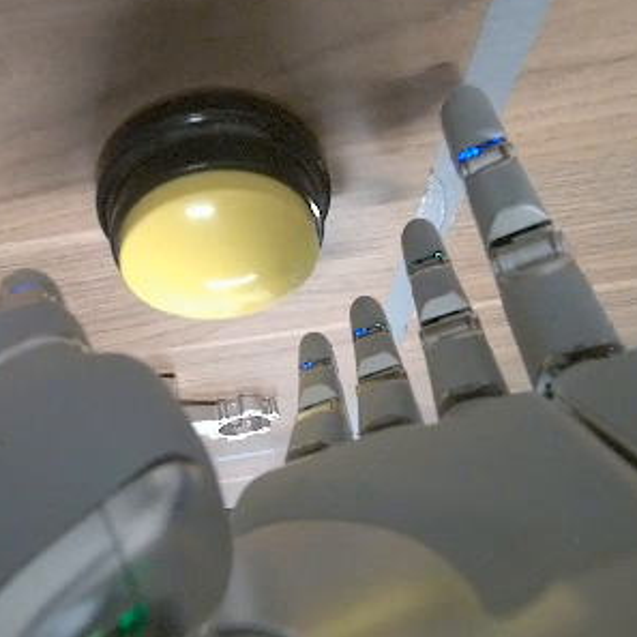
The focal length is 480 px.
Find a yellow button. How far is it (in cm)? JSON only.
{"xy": [217, 234], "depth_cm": 15.6}
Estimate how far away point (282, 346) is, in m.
0.302
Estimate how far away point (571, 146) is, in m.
0.190
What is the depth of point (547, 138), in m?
0.185
